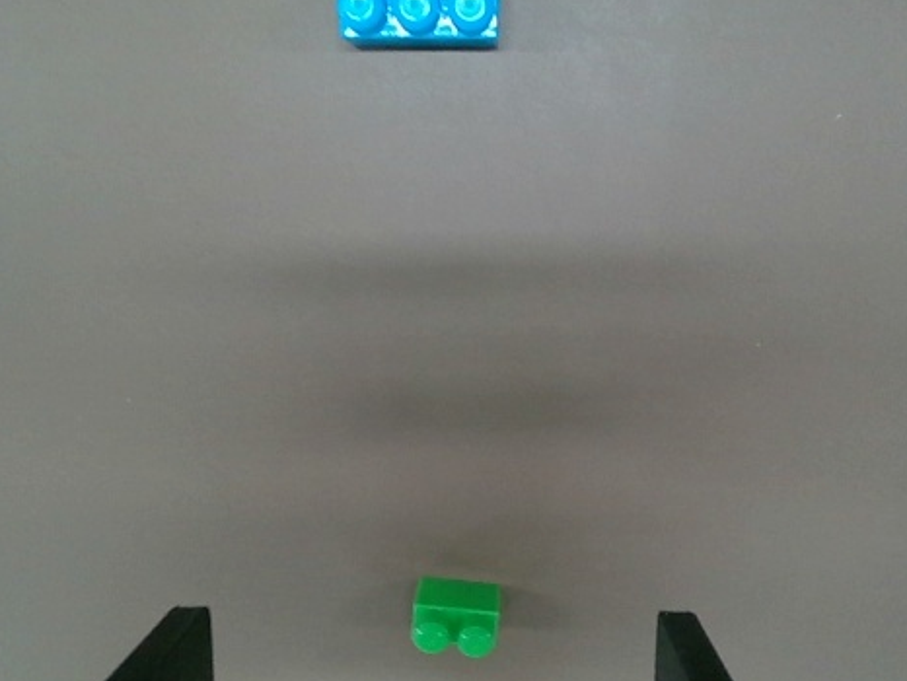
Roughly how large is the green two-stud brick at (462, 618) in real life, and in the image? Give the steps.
True span ≈ 6.4 cm
Edge pixels: (411, 613), (498, 622)
Span in pixels = √((498 - 411)² + (622 - 613)²) = 87 px
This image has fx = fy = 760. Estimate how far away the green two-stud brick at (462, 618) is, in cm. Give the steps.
Distance from the camera = focal length × true span / span in pixels = 760 × 6.4 / 87 = 55.9 cm
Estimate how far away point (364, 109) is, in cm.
49.5
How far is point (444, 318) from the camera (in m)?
0.532
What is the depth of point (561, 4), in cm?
47.5
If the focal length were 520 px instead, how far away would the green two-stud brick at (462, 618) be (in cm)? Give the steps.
Distance from the camera = focal length × true span / span in pixels = 520 × 6.4 / 87 = 38.3 cm
